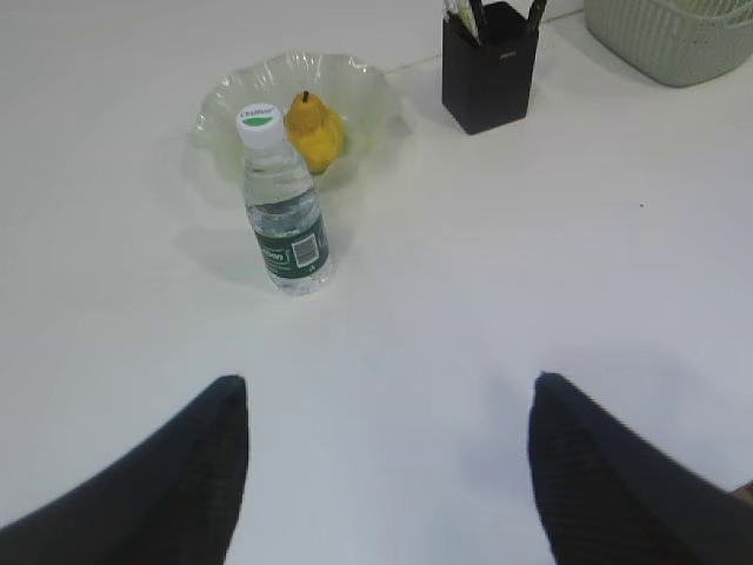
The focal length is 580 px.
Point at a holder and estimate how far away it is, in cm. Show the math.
Pixel: (487, 77)
Edges: (442, 68), (532, 68)
Apparent span = 532 − 442 = 90 px
Actual span ≈ 9.6 cm
Distance = focal length × actual span / apparent span = 580 × 9.6 / 90 = 61.9 cm
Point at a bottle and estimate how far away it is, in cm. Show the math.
Pixel: (284, 211)
Edges: (245, 207), (314, 190)
Apparent span = √((314 − 245)² + (207 − 190)²) = 71 px
Actual span ≈ 5.5 cm
Distance = focal length × actual span / apparent span = 580 × 5.5 / 71 = 44.9 cm
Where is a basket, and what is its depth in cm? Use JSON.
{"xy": [684, 41], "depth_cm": 62.0}
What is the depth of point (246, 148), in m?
0.411
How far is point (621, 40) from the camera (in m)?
0.691
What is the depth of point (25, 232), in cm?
60.4
